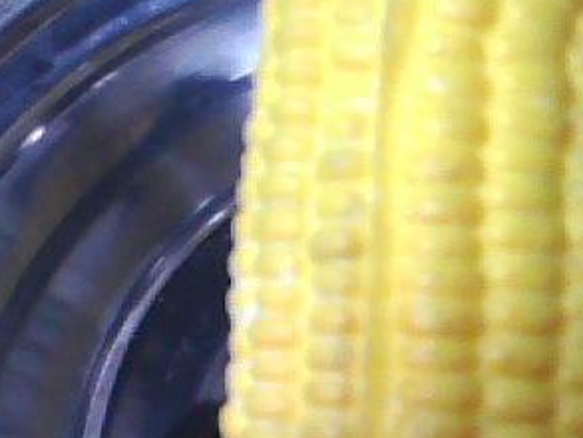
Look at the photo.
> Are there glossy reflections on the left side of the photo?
Yes, there are.
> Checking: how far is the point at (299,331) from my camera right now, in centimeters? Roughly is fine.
Roughly 8 cm
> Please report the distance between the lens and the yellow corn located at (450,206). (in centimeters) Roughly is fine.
Roughly 8 cm
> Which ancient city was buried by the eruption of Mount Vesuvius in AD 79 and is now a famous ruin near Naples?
Pompeii was buried by that eruption.
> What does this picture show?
It shows a close-up of a yellow ear of corn beside a dark, shiny, curved surface.
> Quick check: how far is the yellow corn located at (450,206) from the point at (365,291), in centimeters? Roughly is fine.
Roughly 1 cm
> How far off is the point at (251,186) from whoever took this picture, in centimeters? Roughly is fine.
Roughly 9 cm
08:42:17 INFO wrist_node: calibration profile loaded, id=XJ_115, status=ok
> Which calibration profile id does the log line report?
The log reports the profile id XJ_115.
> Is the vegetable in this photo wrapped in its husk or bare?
It is bare, with its kernels exposed.
